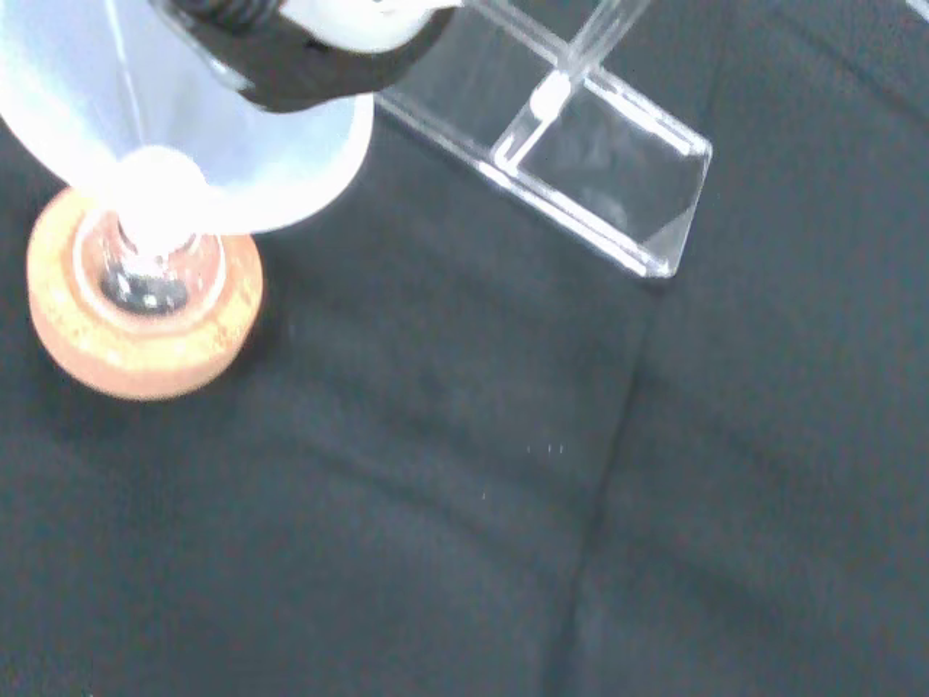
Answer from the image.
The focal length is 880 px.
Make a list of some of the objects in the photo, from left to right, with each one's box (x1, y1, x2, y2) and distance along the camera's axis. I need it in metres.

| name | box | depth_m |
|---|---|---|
| round cork ring | [26, 189, 263, 401] | 0.305 |
| clear acrylic stand | [377, 0, 711, 279] | 0.464 |

